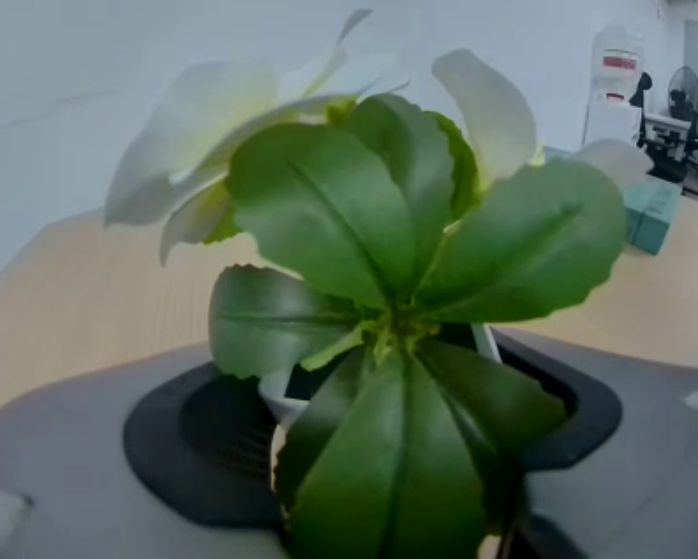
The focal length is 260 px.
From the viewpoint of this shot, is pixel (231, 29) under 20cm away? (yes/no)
No.
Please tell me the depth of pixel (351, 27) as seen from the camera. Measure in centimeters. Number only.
40.7
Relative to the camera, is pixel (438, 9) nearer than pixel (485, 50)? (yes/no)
Yes.
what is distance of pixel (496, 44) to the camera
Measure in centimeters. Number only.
54.4
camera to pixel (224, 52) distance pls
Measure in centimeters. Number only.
36.2
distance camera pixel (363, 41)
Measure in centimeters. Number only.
43.6
